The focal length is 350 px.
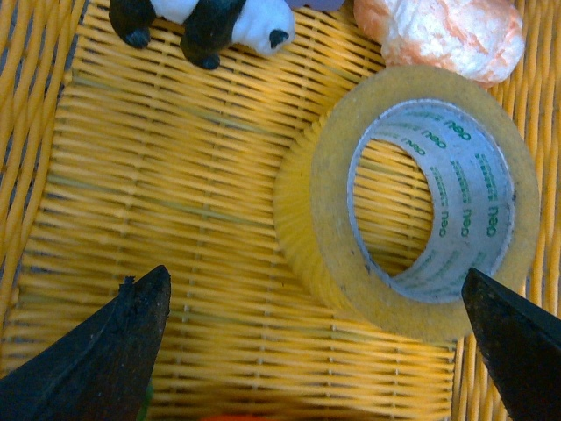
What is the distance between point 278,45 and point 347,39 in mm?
64

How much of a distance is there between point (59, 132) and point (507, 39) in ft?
0.67

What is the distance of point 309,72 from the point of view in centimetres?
18.0

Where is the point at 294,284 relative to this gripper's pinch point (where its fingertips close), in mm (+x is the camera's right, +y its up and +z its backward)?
(-4, -14, -66)

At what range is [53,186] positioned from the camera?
0.452ft

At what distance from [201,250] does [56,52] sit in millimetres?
99

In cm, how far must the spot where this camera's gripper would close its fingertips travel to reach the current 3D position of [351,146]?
5.2

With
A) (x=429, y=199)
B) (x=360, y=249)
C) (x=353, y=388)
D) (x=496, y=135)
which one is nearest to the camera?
(x=360, y=249)

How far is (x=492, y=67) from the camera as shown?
0.17m

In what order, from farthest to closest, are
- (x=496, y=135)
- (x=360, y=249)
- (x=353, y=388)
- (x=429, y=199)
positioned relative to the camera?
(x=429, y=199)
(x=353, y=388)
(x=496, y=135)
(x=360, y=249)

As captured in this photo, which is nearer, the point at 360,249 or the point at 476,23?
the point at 360,249

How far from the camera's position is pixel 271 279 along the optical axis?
0.17 m

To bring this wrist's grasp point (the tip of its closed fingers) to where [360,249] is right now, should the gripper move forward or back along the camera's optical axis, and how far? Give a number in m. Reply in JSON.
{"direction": "forward", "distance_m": 0.023}

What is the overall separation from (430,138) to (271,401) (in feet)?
0.47

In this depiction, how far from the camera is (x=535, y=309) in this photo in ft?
0.27

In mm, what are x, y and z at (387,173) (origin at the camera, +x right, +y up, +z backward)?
(58, 23, -190)

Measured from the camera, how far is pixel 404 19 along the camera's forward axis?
5.97 inches

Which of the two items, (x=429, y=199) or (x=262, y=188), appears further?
(x=429, y=199)

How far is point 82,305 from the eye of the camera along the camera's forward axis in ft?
0.45

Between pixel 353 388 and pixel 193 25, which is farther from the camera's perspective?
pixel 353 388

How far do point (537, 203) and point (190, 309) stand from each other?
0.523 ft

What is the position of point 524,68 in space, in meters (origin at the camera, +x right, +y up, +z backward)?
(0.141, 0.085, -0.200)

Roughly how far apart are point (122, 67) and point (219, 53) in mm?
45

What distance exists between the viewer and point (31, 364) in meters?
0.06

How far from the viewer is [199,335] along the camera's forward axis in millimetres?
152

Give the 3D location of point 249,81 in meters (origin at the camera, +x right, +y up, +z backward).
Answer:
(-0.015, 0.066, -0.170)

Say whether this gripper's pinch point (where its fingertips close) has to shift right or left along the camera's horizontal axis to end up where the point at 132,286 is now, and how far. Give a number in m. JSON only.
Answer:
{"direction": "left", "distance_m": 0.047}
